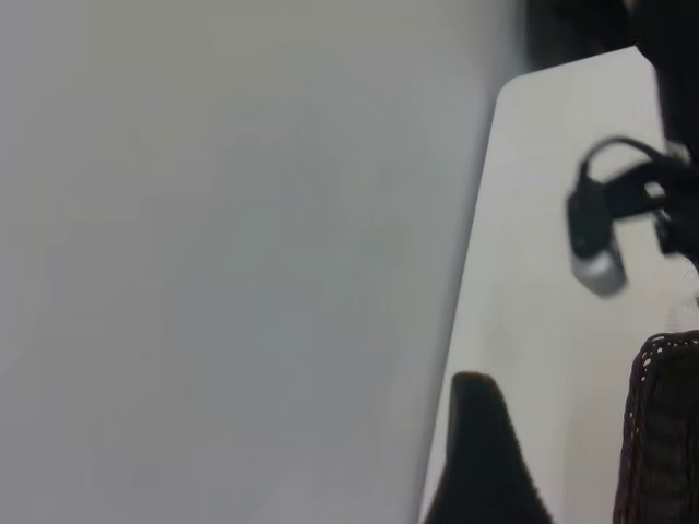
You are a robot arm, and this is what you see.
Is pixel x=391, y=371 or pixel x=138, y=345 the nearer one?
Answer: pixel x=138, y=345
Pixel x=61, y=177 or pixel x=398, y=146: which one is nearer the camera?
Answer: pixel x=61, y=177
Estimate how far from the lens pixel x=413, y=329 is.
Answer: ~0.773 meters
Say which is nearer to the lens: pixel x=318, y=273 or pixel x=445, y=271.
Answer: pixel x=318, y=273
